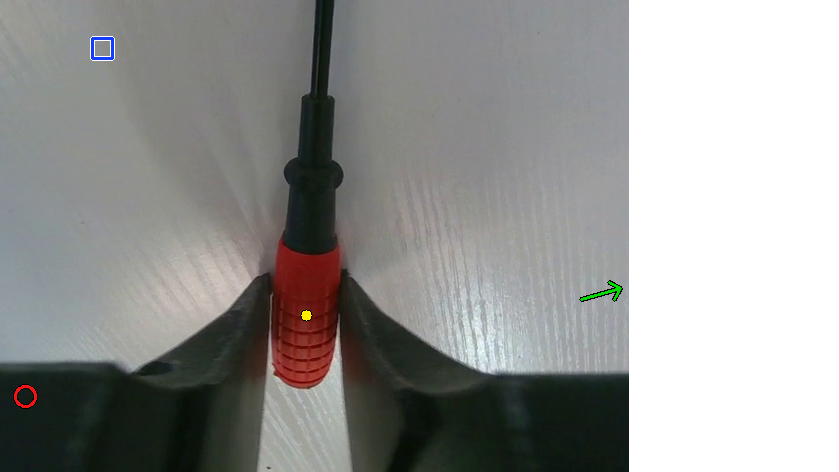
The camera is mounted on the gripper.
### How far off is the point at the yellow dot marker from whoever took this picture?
0.131 m

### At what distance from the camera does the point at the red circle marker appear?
0.032 m

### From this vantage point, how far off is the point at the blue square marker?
0.108 m

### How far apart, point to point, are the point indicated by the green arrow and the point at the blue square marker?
0.178 m

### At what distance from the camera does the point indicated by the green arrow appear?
0.146 m

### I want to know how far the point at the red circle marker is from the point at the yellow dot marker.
0.101 m

